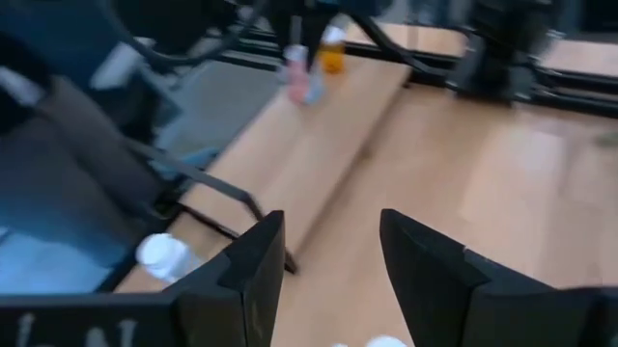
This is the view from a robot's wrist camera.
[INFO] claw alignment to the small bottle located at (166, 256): Left by 18.1 cm and down by 17.2 cm
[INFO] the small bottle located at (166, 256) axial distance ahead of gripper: 21.7 cm
